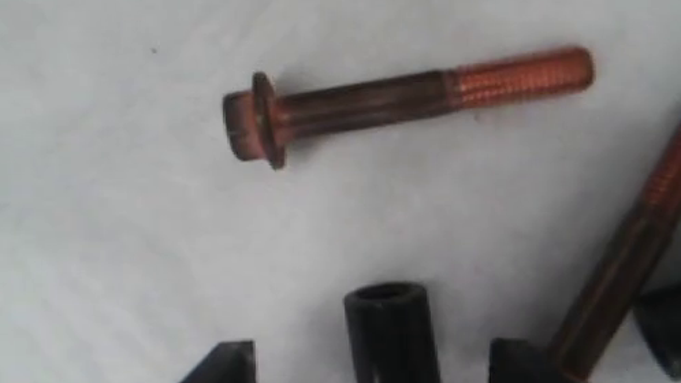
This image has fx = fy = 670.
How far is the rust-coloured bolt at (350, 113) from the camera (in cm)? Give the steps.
Real size ≈ 6.1 cm
Edges: (226, 124), (531, 99)
Size in the image = sqrt((531 - 226)^2 + (124 - 99)^2) = 306 px
Depth = focal length * real size / size in the image = 670 * 6.1 / 306 = 13.4 cm
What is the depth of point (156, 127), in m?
0.149
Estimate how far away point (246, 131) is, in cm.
13.2
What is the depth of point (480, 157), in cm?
14.4
